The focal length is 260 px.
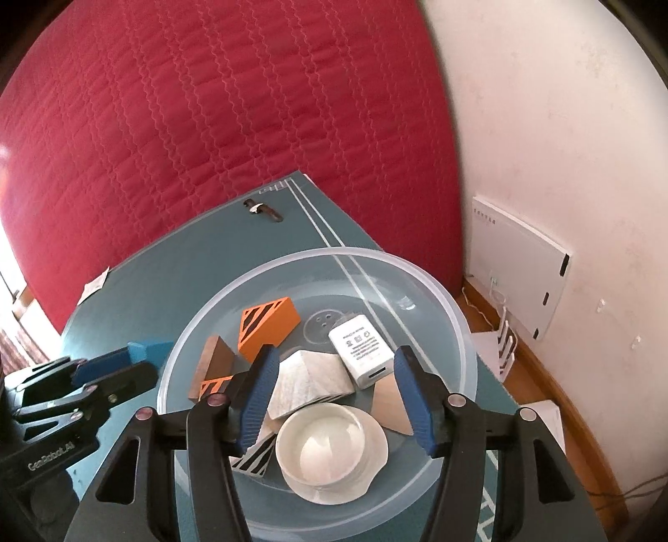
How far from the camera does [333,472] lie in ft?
0.333

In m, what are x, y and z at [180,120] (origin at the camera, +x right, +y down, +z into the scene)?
(-0.381, -0.400, 0.457)

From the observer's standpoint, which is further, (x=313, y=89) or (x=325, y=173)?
(x=325, y=173)

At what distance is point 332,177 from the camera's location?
2.124 ft

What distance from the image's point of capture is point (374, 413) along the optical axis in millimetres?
138

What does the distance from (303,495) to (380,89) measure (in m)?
0.779

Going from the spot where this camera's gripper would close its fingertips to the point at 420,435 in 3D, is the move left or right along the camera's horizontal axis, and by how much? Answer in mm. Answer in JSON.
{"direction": "right", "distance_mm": 28}

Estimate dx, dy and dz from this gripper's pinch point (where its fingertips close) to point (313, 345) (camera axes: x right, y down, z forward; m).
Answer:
(-0.017, 0.013, 0.067)

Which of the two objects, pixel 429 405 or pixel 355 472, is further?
pixel 355 472

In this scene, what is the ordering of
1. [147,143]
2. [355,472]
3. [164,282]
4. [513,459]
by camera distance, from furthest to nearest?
[147,143] → [164,282] → [355,472] → [513,459]

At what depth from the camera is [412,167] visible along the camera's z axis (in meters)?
0.684

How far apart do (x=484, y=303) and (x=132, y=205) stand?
1241 millimetres

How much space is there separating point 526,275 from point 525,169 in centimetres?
30.6

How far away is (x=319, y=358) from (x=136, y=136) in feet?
2.341

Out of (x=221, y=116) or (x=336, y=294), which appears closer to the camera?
(x=336, y=294)

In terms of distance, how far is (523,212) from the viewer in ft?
1.799

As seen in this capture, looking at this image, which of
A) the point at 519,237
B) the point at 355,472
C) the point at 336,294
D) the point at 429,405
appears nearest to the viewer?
the point at 429,405

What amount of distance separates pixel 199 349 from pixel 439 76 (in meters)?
0.872

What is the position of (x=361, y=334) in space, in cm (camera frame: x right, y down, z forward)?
(1.8, 3.5, 16.7)

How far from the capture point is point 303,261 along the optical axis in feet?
0.772

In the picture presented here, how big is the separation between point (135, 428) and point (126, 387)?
7.0 cm

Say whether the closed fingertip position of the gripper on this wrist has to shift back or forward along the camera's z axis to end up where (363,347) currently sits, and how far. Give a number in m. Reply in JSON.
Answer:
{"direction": "forward", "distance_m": 0.030}

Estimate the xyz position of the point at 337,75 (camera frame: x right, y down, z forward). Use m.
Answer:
(0.008, -0.521, 0.495)

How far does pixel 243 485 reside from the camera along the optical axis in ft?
0.393

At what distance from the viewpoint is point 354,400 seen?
0.508ft

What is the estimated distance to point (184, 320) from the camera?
274mm

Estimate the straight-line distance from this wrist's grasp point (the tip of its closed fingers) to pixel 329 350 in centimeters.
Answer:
6.1
